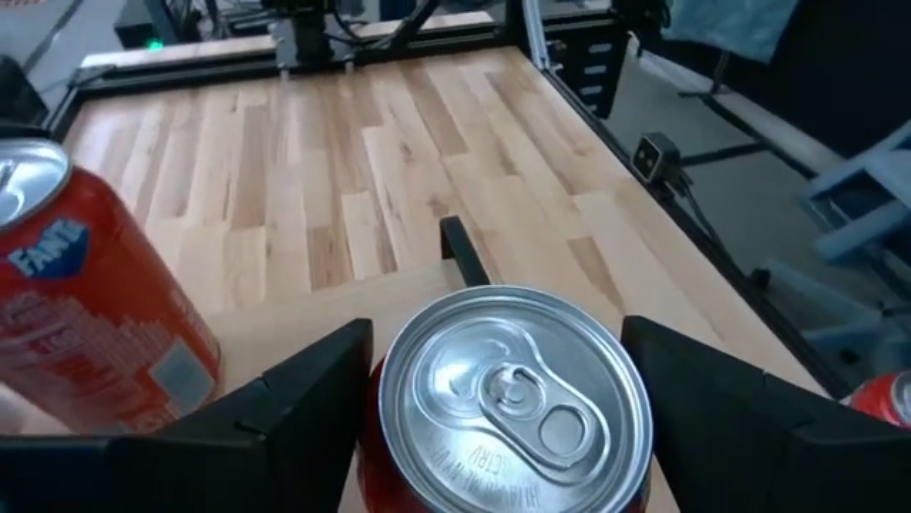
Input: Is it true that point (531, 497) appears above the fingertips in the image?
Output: no
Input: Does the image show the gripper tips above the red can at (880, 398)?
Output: yes
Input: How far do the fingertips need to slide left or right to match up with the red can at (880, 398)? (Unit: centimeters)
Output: right 22.7
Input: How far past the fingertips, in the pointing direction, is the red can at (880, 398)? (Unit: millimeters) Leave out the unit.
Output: 119
